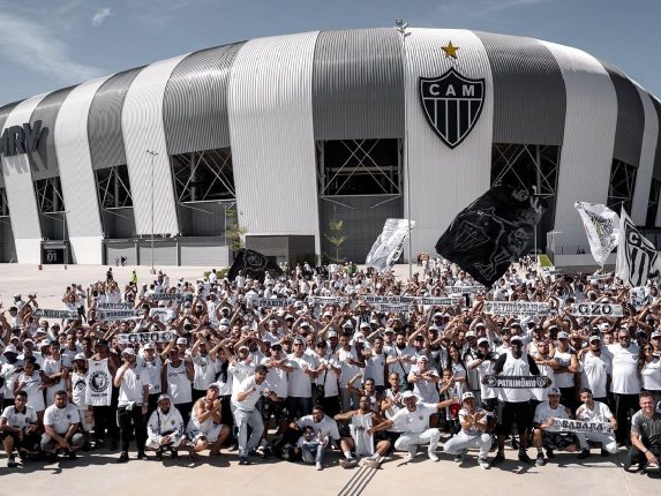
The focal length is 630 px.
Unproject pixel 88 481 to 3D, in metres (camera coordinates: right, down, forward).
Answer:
(-3.36, 3.24, 8.66)

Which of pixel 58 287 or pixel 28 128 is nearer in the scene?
pixel 58 287

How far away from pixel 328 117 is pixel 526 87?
16.4 meters

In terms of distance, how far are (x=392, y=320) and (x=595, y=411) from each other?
488cm

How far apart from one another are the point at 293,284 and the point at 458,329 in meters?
13.4

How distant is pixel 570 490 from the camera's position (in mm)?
8221

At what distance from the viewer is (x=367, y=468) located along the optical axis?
921 cm

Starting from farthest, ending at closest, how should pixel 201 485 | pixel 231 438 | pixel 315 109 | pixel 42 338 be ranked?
pixel 315 109 > pixel 42 338 > pixel 231 438 > pixel 201 485

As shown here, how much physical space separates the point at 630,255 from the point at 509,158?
44346 millimetres

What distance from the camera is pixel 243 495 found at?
26.9 ft

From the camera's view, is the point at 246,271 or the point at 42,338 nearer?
the point at 42,338

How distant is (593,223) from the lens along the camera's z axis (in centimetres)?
2135

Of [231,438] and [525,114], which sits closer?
[231,438]

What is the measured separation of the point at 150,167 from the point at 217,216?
7.71 metres

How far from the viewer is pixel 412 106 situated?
51.3 meters

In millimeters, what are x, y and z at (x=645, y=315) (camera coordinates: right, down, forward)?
(6704, 1439, 13859)

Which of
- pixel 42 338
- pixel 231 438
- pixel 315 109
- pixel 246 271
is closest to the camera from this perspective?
pixel 231 438

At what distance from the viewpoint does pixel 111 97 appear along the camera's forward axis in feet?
201

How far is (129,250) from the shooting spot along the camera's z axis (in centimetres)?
6248

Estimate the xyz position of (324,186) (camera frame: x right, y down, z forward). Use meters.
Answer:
(-0.53, -5.47, 56.26)

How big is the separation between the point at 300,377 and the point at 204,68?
5068 centimetres

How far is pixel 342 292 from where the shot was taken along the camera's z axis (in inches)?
851

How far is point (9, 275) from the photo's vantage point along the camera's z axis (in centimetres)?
5163
